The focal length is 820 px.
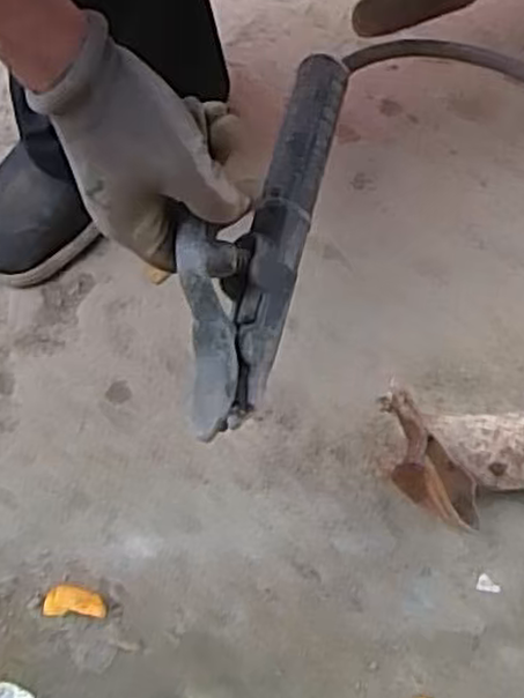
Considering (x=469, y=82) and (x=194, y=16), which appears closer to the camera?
(x=194, y=16)

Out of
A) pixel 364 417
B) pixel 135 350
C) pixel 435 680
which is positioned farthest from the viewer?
pixel 135 350

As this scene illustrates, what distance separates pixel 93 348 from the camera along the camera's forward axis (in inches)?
25.31

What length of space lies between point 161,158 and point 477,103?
33.7cm

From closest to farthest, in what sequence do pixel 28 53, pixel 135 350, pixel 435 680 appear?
pixel 28 53 < pixel 435 680 < pixel 135 350

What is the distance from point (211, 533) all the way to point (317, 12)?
453 millimetres

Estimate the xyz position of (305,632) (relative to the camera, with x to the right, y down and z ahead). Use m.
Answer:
(0.029, 0.183, 0.529)

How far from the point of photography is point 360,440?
567 mm

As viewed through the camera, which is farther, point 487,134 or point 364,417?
point 487,134

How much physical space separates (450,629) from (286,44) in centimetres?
49.6

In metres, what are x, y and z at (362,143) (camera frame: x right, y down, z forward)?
(0.082, -0.166, 0.660)

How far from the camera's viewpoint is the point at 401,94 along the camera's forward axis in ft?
2.194

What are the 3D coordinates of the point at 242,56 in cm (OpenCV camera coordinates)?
(-1.7, -25.6, 71.8)

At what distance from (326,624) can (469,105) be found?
41.4cm

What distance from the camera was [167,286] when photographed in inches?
25.35

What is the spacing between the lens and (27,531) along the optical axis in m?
0.594

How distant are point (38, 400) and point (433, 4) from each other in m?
0.414

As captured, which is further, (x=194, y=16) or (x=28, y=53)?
(x=194, y=16)

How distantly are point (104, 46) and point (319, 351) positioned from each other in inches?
10.42

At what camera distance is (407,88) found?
0.668 metres

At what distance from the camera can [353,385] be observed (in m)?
0.581

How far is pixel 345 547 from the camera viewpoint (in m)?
0.543

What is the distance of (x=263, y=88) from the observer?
0.705 m
